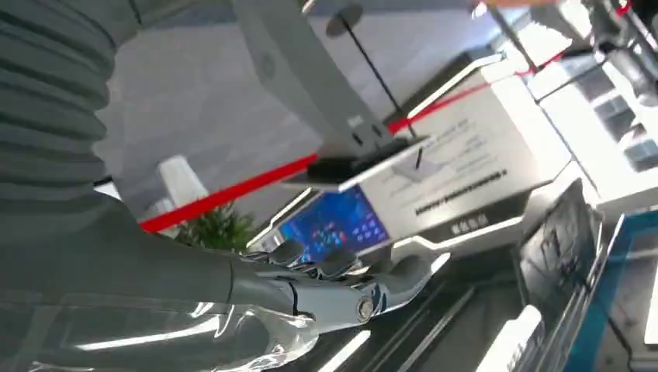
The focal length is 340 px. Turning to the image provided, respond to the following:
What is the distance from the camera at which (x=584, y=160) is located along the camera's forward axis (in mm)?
5503

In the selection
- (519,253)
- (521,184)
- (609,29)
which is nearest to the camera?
(609,29)

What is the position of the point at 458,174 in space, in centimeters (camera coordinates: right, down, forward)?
(225.1, -23.5, 583.0)

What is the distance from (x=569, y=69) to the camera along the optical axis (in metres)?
5.237

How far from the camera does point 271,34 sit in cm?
113.9

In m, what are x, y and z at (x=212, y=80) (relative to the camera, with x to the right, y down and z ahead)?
(-0.723, -0.672, 2.076)

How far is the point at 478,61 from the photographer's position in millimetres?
5019

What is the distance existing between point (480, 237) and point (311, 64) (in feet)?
18.697

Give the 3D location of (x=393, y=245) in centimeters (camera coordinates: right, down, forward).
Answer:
(136.4, 123.0, 722.7)

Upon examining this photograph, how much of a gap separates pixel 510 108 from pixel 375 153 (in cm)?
487.7

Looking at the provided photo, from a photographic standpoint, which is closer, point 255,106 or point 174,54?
point 174,54

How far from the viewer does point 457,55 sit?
16.444 feet

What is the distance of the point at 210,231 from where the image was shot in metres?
2.680

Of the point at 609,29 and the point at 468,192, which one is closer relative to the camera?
the point at 609,29

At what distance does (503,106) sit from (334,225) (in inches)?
167.07

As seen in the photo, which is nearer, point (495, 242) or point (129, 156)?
point (129, 156)

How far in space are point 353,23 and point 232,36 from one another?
981 millimetres

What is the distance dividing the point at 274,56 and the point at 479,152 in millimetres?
5057

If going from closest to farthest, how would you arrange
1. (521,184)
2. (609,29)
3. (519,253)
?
(609,29), (519,253), (521,184)

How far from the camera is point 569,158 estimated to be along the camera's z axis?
547.7 cm

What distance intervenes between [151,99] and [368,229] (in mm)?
5863

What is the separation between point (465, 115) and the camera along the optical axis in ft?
17.710

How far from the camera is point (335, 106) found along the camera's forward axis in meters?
1.126
